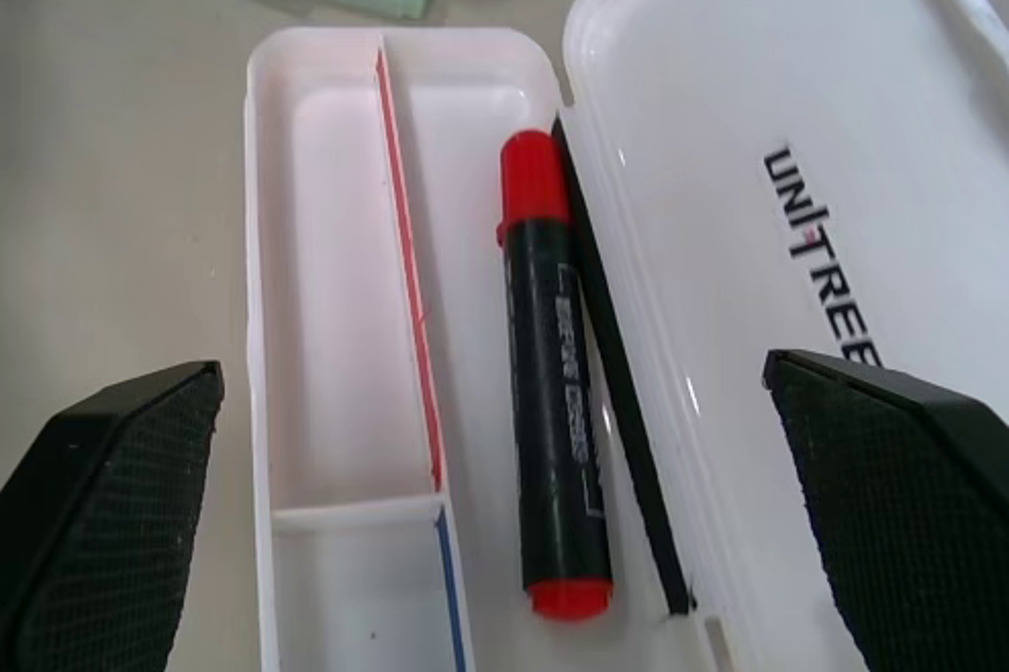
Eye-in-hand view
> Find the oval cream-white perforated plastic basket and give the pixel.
I'd need a view that shows the oval cream-white perforated plastic basket, and this one doesn't.
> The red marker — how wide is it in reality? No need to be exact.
approximately 0.02 m
